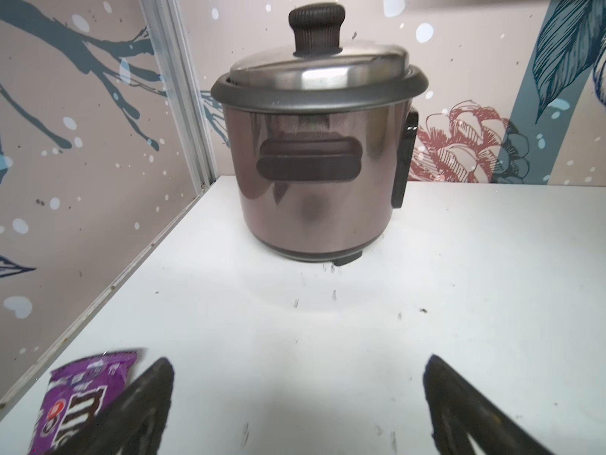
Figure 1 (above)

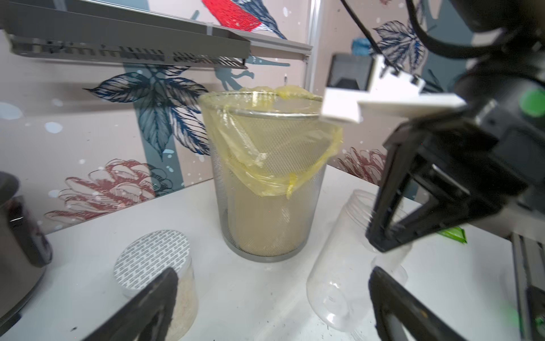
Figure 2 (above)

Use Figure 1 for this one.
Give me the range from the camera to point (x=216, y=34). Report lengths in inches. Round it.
16 inches
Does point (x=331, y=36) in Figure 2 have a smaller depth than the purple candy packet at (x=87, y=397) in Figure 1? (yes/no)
no
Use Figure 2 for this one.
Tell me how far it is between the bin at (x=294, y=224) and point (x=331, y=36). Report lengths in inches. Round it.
28 inches
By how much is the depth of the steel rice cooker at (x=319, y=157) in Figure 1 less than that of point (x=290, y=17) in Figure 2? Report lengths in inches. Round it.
21 inches
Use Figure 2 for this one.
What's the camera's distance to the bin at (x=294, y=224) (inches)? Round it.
14 inches
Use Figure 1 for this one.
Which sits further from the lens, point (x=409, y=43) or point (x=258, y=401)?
point (x=409, y=43)
